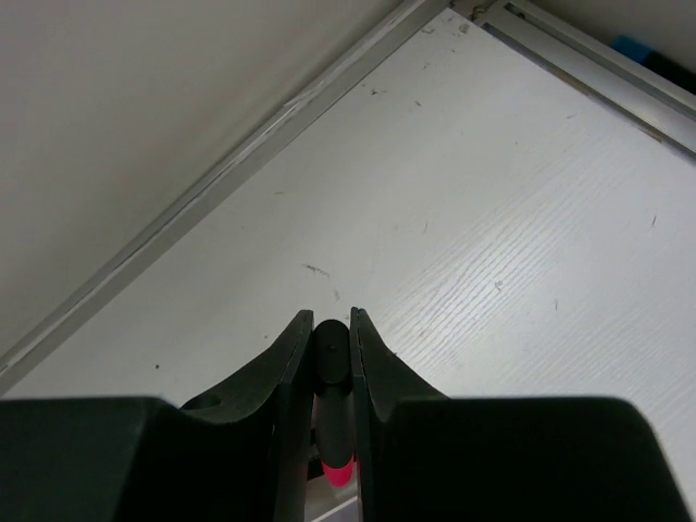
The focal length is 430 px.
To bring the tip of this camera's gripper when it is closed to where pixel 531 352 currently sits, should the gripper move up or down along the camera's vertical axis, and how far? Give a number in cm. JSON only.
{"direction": "down", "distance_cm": 4.3}

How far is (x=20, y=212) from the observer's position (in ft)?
1.119

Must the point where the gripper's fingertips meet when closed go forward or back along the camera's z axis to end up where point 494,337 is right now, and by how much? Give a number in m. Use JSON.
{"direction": "forward", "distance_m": 0.160}

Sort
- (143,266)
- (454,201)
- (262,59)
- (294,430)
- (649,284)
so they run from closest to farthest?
(294,430)
(649,284)
(454,201)
(262,59)
(143,266)

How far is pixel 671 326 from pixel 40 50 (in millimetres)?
445

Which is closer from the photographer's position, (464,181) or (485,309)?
(485,309)

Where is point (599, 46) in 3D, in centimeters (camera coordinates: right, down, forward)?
(21.2, -18.5, 36.1)

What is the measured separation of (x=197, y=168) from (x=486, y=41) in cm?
30.0

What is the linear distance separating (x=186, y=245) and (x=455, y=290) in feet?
0.825

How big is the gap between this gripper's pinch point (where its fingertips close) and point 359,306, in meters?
0.195

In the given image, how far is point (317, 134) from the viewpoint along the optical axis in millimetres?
407

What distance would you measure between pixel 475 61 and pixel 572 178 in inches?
5.61

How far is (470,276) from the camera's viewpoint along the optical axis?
12.87 inches

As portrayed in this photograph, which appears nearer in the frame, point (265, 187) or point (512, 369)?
point (512, 369)

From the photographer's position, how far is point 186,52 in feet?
1.086

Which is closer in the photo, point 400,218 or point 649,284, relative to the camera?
point 649,284

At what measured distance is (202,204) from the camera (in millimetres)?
420

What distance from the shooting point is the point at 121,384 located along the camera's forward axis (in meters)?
0.379

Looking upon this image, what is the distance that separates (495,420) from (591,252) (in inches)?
12.68

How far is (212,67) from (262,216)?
13.1 cm

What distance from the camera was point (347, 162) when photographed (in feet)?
1.275

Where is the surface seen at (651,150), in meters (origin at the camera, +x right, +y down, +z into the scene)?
(0.227, -0.085, 0.320)

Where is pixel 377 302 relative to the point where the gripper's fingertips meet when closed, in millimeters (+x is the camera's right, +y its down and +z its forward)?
(27, 11, 191)

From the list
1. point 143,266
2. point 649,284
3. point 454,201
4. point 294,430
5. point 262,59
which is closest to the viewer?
point 294,430

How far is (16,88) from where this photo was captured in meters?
0.275

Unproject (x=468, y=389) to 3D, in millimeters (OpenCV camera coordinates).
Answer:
(84, 89, 303)

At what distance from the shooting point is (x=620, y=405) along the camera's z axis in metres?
0.034
